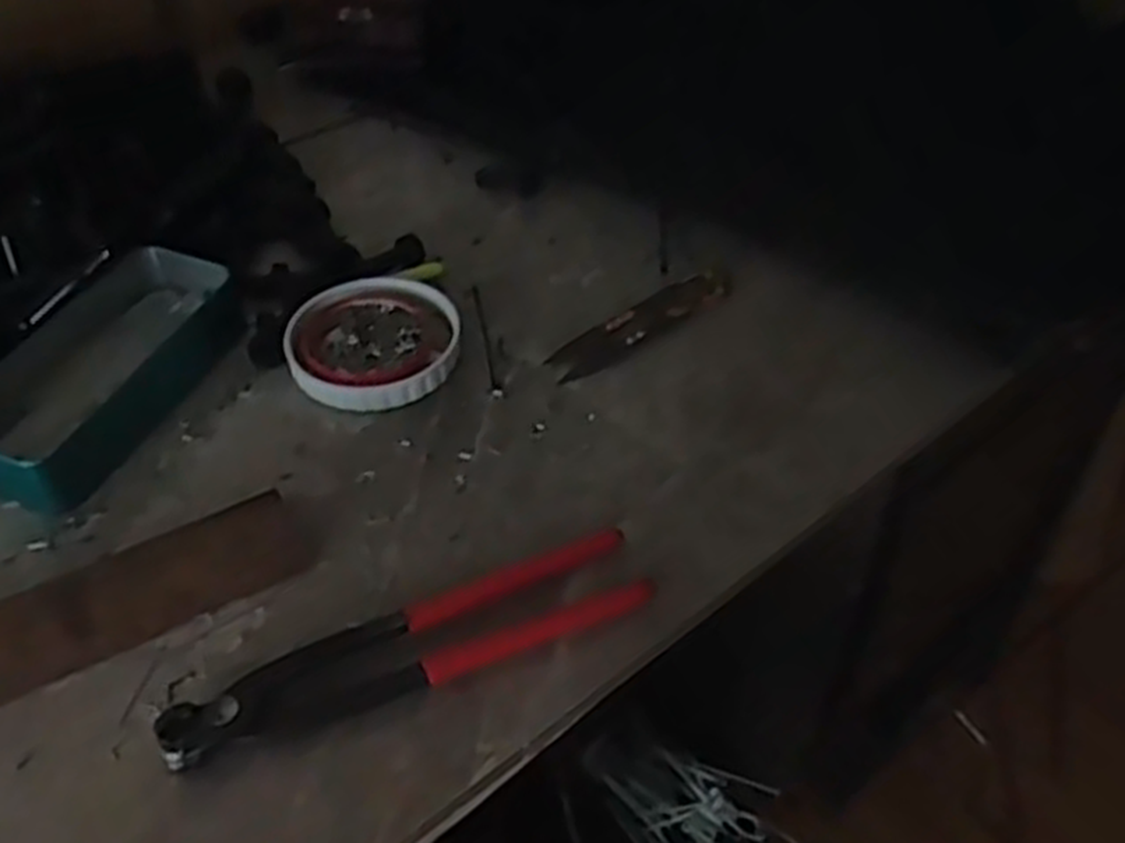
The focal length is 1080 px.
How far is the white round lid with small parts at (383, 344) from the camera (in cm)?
56.4
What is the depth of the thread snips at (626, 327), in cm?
57.0
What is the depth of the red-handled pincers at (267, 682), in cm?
43.1
